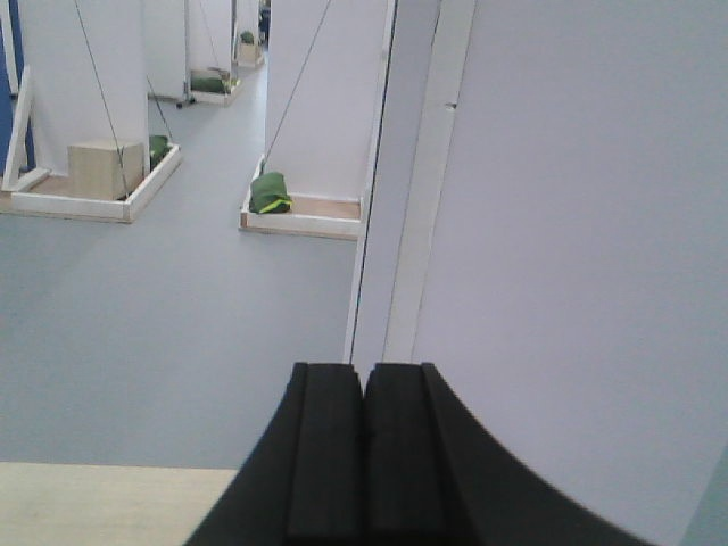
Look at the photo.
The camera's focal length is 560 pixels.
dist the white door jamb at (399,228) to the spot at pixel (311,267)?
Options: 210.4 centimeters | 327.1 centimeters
210.4 centimeters
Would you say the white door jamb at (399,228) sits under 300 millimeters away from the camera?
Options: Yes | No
No
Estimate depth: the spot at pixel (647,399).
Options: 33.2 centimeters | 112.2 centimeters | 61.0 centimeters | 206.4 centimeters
61.0 centimeters
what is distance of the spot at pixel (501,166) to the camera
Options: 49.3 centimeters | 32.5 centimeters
49.3 centimeters
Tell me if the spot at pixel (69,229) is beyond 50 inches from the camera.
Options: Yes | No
Yes
